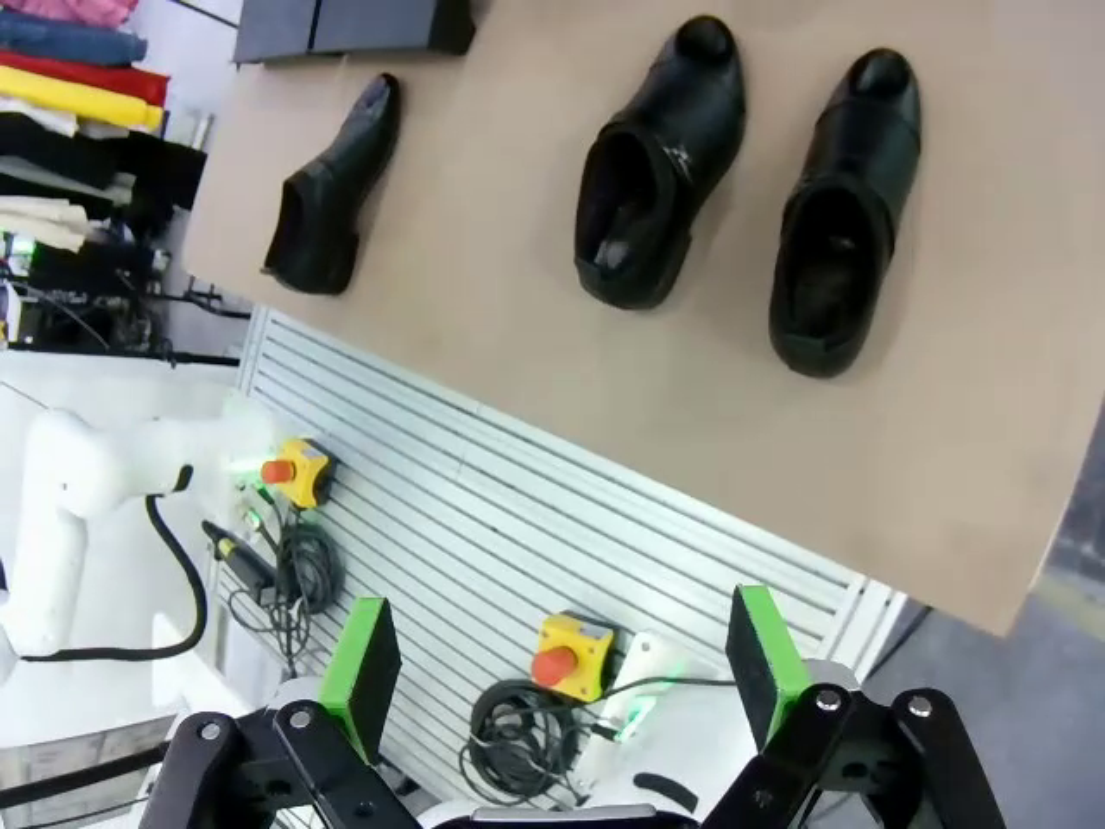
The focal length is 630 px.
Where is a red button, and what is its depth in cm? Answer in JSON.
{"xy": [555, 664], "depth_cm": 62.1}
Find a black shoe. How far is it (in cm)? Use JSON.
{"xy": [665, 151], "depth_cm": 41.4}
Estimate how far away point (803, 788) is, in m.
0.075
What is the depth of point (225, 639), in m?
1.433
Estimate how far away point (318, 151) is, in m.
0.727
